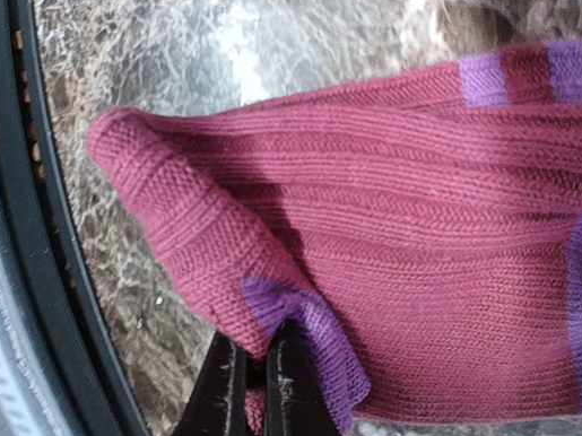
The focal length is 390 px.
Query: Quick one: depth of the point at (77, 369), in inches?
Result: 5.3in.
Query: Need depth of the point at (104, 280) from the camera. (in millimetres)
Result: 117mm.
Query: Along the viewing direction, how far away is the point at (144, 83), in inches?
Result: 3.9in.
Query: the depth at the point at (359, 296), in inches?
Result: 3.2in.
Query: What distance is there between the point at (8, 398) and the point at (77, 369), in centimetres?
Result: 8.1cm.
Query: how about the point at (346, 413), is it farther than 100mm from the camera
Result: No.
